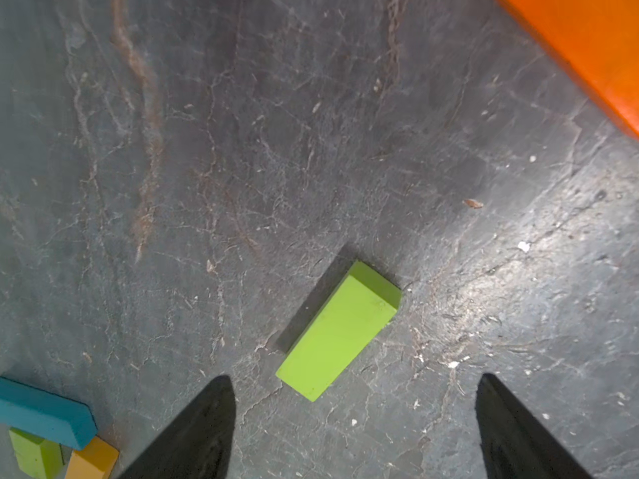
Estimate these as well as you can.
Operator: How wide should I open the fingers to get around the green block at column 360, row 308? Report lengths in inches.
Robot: Just about 1.0 in.
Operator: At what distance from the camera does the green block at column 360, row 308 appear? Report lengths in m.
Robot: It's about 0.144 m away.
